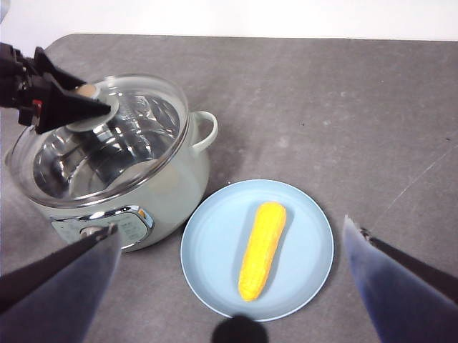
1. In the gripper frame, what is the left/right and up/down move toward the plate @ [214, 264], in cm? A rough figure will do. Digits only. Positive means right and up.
-3, -20
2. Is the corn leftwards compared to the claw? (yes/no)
No.
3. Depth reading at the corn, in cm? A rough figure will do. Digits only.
40
